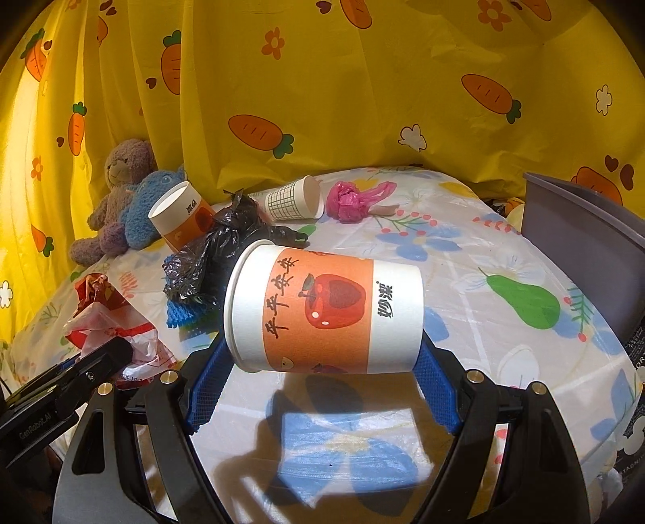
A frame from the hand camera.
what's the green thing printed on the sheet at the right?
a pear
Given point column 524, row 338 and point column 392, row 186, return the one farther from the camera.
Point column 392, row 186
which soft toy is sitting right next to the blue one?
the purplish-brown plush toy
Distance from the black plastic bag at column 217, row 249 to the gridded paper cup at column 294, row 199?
186 mm
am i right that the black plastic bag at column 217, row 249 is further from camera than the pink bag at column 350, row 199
No
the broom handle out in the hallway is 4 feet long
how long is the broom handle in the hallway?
4 feet
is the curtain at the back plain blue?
no, it's yellow with a pattern
